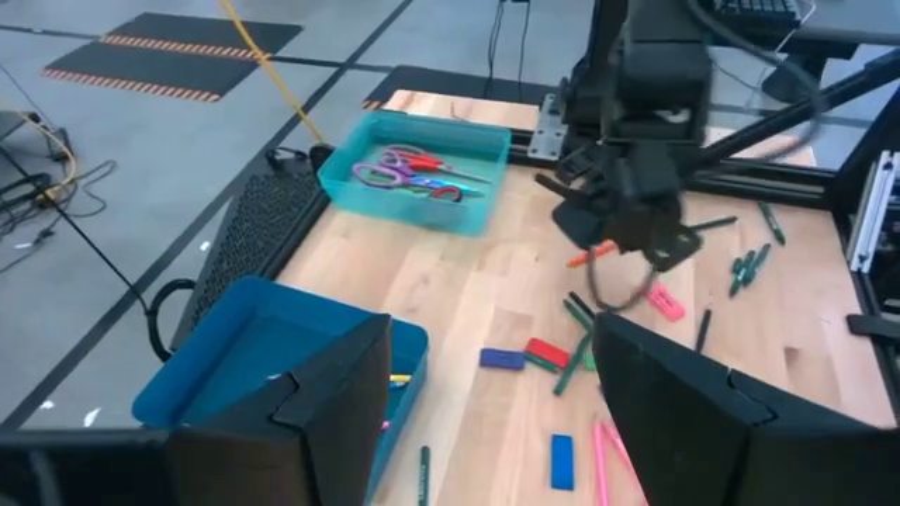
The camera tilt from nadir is 41 deg.
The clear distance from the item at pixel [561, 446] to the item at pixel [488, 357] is 8 cm.
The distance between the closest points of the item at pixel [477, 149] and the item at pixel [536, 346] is 18 cm.
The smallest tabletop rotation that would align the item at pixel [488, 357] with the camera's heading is 81 deg.
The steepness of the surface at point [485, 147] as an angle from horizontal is 72 deg.
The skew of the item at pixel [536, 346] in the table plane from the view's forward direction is 55 deg.
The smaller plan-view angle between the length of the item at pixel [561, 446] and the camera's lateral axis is 83 deg.
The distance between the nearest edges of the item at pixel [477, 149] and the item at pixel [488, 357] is 18 cm.
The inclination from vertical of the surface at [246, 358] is 89 deg.
